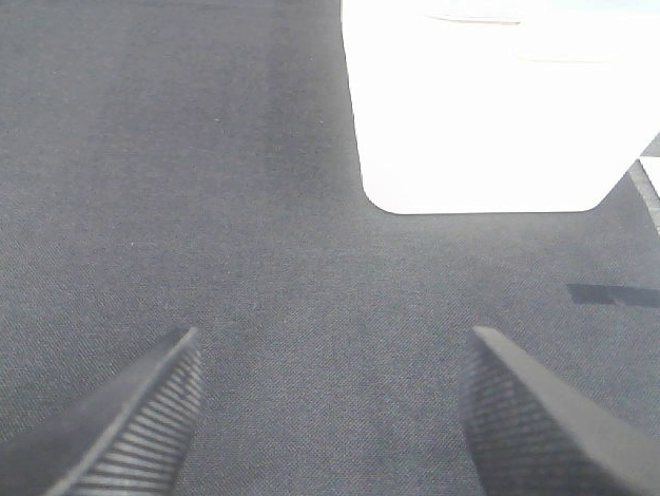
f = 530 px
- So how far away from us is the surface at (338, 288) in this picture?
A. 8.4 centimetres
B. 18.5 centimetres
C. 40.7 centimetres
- C
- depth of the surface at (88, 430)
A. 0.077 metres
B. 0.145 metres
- A
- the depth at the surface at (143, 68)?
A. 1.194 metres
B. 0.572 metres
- B
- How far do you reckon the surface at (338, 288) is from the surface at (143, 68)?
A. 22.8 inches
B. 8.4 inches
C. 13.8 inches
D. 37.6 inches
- C
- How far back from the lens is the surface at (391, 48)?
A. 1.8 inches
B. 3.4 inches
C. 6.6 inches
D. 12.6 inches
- D
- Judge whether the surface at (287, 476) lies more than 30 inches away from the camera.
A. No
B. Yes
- A
